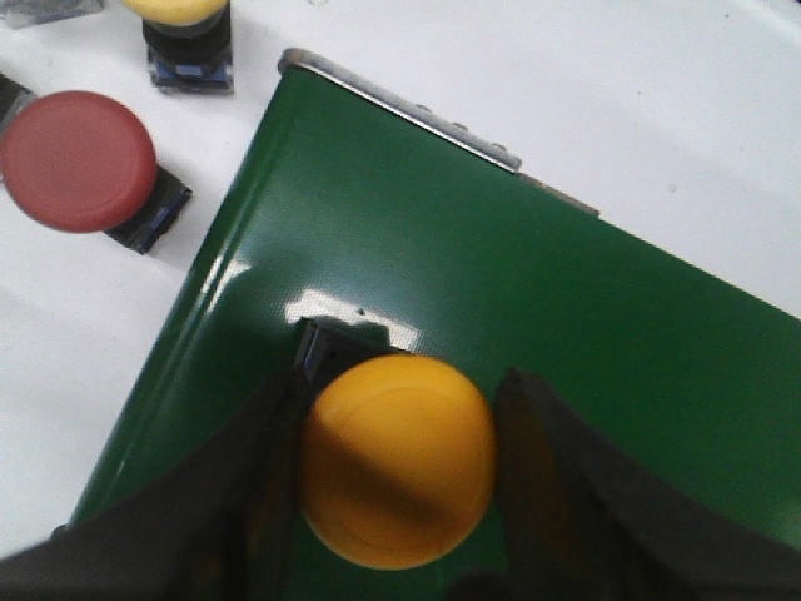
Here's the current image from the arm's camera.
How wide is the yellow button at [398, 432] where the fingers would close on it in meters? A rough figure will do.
0.04 metres.
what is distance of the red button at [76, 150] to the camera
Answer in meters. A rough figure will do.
0.16 metres.
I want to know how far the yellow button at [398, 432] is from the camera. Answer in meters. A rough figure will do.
0.11 metres.
